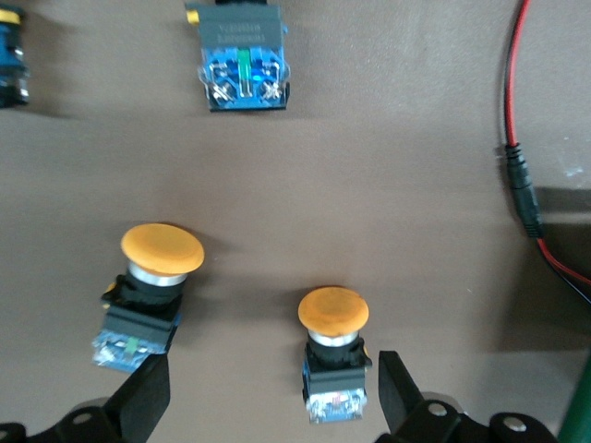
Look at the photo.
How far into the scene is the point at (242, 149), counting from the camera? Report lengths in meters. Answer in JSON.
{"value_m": 0.182}
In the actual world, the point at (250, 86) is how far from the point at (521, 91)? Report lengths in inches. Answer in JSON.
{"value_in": 5.5}
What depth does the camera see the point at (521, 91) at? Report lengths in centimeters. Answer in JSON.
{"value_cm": 18.4}
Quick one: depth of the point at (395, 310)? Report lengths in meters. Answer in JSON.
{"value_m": 0.226}
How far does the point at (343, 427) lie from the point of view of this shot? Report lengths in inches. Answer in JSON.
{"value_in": 10.2}
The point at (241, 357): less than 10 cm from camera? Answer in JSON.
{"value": false}
